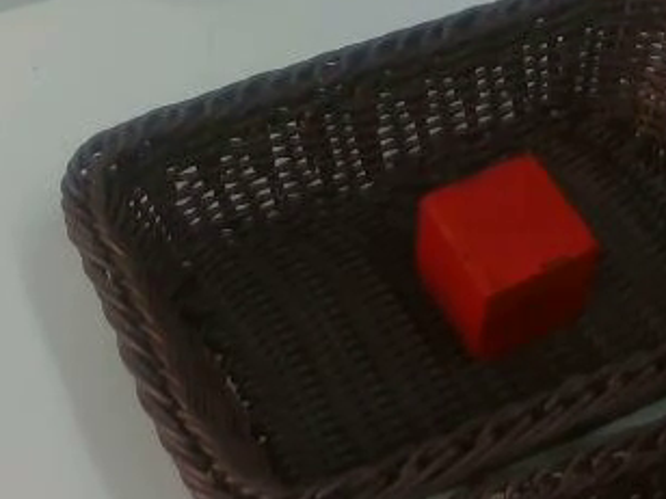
Range to the point at [427, 322]? Measure in centimeters. Round it. Write numbers in words.
fifty-three centimetres
depth from camera for the point at [621, 262]
Measure in centimeters. Round it. Write numbers in words.
fifty-five centimetres
Can you measure the point at [247, 236] to the point at [582, 249]? Measure in centimeters. Round it. Write numbers in words.
fifteen centimetres
